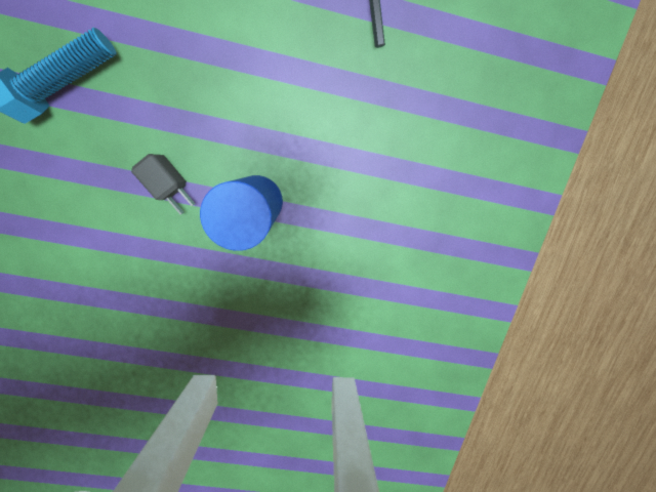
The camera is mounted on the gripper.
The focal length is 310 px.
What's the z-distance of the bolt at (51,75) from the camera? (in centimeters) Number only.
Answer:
22.7
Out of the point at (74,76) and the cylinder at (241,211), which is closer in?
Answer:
cylinder at (241,211)
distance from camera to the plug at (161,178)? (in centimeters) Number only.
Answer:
24.8
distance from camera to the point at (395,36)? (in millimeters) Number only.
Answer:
251
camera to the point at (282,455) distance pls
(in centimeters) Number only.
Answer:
36.1
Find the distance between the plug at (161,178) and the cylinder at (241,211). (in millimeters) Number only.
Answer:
98
